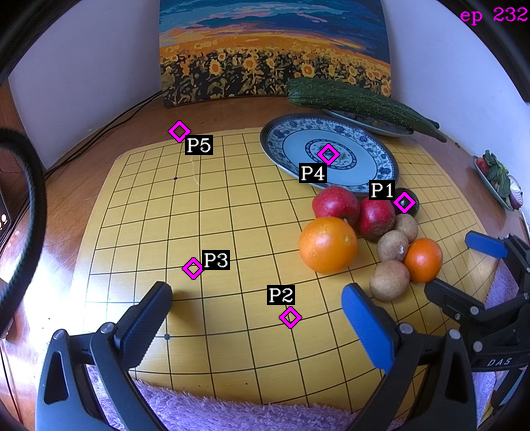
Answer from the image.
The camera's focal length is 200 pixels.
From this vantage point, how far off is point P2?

Around 10.6 cm

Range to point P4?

Around 19.2 cm

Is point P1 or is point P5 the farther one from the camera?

Point P5

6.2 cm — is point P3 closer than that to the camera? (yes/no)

No

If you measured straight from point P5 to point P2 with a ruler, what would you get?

Around 25.9 cm

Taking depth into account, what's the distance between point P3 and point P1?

Around 16.8 cm

